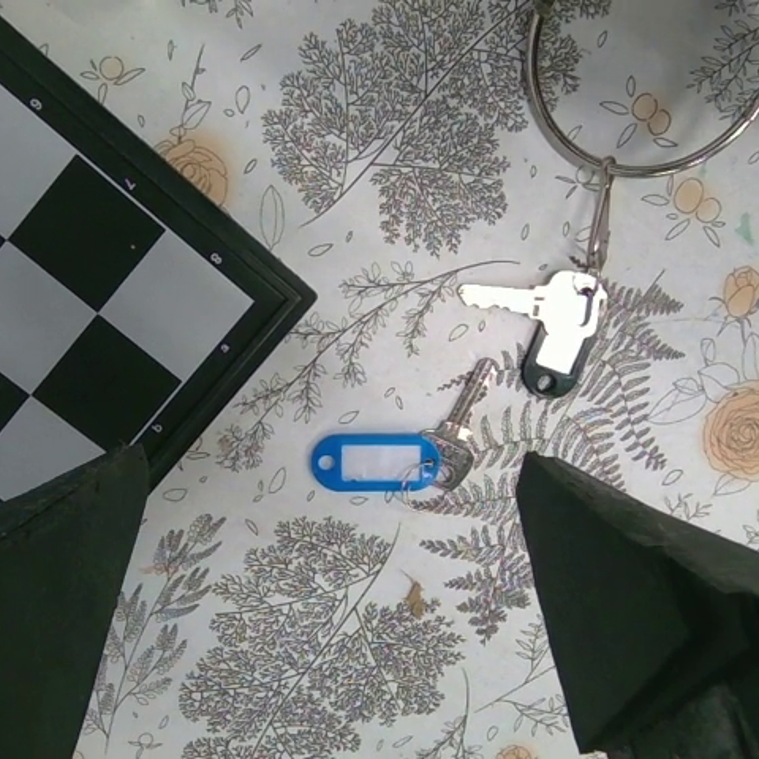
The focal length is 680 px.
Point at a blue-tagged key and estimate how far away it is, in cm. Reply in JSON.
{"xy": [378, 462], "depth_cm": 25.8}
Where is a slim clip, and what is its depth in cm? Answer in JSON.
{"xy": [598, 214], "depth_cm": 24.9}
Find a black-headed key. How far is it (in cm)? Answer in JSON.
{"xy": [543, 317], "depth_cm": 25.5}
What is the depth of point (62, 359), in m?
0.221
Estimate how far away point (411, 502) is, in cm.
26.5
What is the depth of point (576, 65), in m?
0.238
